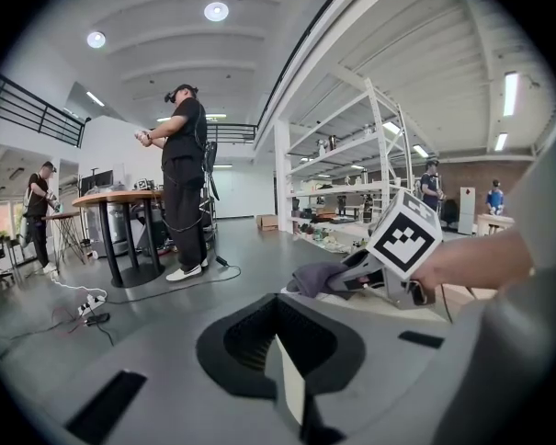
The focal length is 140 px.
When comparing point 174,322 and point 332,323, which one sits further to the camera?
point 174,322

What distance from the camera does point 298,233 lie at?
2.841m

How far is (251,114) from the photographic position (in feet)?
18.079

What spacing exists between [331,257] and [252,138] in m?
5.124

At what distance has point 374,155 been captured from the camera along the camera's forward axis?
1.434 m

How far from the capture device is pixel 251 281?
3.343ft

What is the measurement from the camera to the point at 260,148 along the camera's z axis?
3.996 meters

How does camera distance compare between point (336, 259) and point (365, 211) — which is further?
point (365, 211)

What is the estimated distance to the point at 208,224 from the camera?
241.7 centimetres

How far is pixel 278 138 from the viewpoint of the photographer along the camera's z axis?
2.602m

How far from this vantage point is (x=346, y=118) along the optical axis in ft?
4.226

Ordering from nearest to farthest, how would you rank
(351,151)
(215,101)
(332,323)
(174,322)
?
1. (332,323)
2. (174,322)
3. (351,151)
4. (215,101)

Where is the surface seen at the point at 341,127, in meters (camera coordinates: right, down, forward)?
(0.826, -1.232, 1.511)

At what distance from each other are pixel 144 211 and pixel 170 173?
0.530m

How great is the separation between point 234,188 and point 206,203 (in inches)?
132.01

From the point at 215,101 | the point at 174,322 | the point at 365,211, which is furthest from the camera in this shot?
the point at 215,101

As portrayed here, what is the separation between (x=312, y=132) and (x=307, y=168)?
558 mm

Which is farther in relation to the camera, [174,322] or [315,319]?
[174,322]

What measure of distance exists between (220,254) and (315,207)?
1.627m

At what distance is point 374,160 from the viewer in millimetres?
1546

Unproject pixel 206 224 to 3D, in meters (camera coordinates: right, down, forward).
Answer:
(-1.329, 0.040, 2.387)

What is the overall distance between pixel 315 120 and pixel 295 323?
3.880 m

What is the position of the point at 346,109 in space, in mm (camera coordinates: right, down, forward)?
(718, -1164, 1124)
